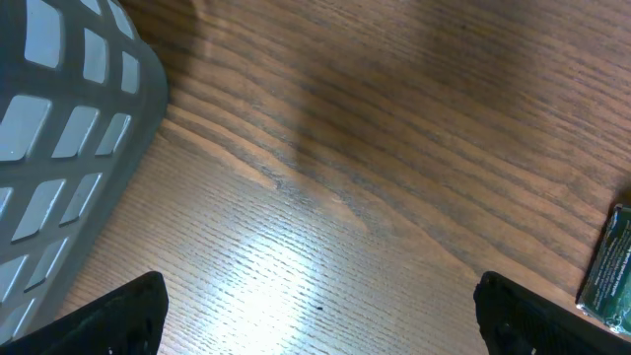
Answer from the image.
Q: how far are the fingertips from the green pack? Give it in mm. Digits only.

176

